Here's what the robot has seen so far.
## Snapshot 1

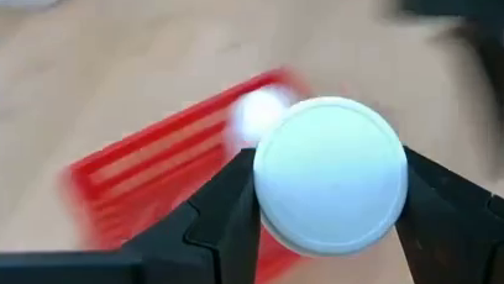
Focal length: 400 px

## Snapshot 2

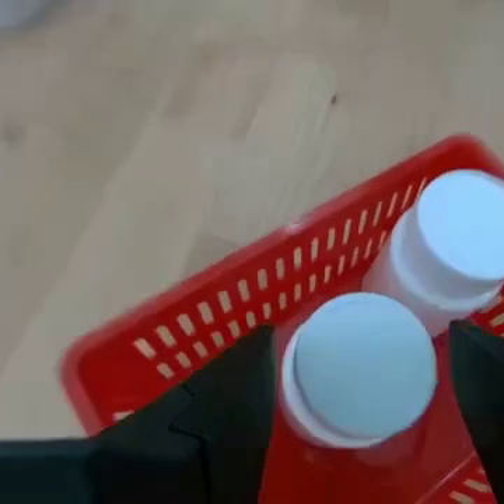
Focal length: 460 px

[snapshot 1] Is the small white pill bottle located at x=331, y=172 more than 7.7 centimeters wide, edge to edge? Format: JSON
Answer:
{"answer": false}
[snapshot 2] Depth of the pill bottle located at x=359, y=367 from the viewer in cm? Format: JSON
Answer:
{"answer_cm": 11.0}
